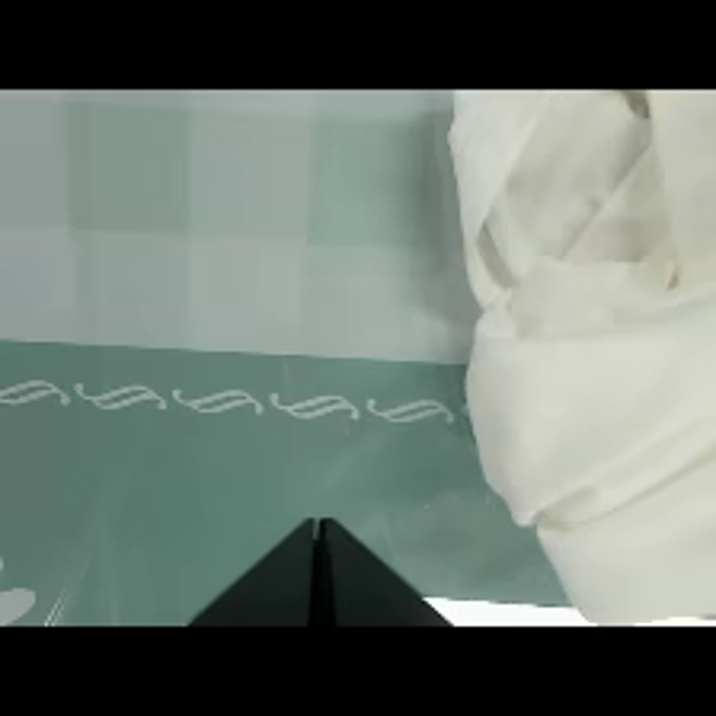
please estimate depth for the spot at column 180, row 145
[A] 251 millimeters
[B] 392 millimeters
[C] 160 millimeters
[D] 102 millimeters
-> [A]
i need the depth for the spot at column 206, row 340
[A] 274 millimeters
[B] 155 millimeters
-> [A]
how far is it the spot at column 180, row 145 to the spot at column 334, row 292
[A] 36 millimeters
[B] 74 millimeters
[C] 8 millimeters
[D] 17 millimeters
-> [B]
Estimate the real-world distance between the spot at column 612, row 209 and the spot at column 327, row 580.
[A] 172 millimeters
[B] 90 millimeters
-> [A]
